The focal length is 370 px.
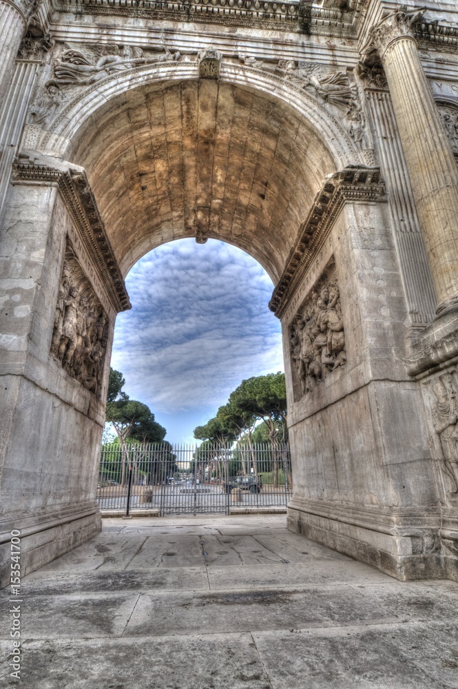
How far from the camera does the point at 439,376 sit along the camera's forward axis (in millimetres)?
5375

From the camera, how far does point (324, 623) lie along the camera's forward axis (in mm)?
3240

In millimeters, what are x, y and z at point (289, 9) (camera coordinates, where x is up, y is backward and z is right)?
(8059, -9000, 1461)

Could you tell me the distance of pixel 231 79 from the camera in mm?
8461

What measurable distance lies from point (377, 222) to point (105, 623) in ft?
23.6

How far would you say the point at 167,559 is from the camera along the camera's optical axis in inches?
234

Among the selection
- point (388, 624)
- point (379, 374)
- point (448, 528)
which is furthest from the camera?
point (379, 374)

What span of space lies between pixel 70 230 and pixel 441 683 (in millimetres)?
7930

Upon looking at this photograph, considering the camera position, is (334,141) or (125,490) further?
(125,490)

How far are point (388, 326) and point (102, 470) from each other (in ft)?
52.1

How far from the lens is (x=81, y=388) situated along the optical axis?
8.18m

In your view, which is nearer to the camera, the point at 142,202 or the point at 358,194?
the point at 358,194

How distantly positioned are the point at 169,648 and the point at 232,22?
11.8 meters

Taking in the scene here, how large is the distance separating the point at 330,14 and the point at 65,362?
10154mm

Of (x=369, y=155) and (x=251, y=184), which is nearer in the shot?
(x=369, y=155)

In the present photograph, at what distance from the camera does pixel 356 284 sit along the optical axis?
21.6ft

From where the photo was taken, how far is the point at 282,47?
8.92 meters

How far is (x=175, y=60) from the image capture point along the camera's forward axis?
333 inches

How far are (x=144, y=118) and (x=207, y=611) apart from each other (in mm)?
9684

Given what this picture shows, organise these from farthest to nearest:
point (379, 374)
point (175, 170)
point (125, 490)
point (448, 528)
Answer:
point (125, 490) → point (175, 170) → point (379, 374) → point (448, 528)

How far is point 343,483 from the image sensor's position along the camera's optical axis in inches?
269

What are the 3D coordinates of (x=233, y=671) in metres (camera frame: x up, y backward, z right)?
(-2.16, -2.47, 0.03)

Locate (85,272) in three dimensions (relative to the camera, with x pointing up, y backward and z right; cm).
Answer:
(156, -812, -313)
